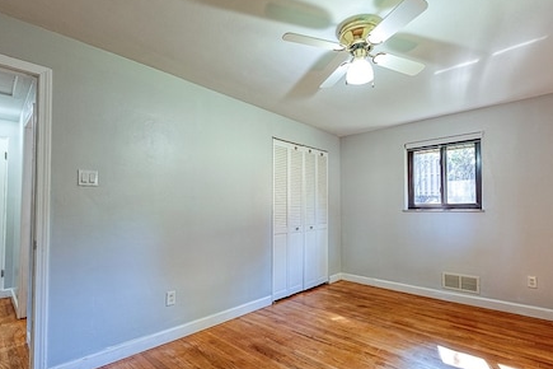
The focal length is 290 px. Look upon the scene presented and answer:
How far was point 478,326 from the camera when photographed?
102 inches

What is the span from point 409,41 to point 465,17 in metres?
0.35

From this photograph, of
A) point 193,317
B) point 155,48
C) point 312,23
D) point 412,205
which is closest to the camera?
point 312,23

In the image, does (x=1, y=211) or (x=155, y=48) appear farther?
(x=1, y=211)

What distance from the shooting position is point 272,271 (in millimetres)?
3485

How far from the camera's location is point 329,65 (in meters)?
2.38

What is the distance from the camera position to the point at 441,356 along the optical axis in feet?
6.80

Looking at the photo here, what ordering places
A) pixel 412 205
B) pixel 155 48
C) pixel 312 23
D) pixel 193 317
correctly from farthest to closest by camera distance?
pixel 412 205 > pixel 193 317 > pixel 155 48 > pixel 312 23

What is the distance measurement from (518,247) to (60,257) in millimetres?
4179

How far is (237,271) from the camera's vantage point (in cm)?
310

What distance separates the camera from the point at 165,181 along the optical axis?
8.54ft

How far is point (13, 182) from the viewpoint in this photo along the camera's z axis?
158 inches

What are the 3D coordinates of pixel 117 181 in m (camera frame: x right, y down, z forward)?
(-1.20, -0.01, 2.33)

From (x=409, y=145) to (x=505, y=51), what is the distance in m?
1.85

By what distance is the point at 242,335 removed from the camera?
259 cm

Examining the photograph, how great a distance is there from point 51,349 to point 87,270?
0.52m

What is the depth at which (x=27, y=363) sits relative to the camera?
7.36 ft

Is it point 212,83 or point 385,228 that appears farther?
point 385,228

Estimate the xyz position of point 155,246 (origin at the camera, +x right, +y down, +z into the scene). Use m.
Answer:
(-1.00, 0.53, 2.50)

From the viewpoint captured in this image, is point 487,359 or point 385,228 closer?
point 487,359

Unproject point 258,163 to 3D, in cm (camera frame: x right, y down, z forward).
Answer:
(-18, -23, 341)

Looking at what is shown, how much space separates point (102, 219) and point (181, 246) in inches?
26.7

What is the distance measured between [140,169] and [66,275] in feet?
2.96
